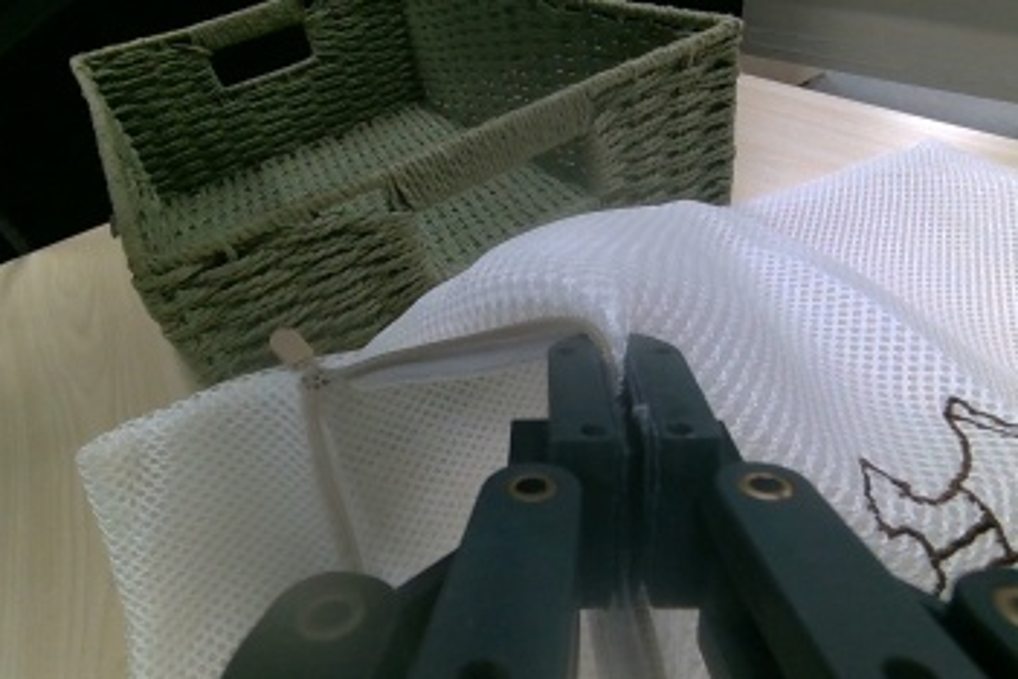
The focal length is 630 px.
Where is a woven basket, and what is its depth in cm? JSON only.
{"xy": [439, 149], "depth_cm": 22.3}
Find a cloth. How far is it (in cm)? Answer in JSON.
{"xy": [999, 268], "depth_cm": 27.7}
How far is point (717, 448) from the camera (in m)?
0.079
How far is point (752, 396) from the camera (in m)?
0.164
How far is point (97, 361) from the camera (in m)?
0.369
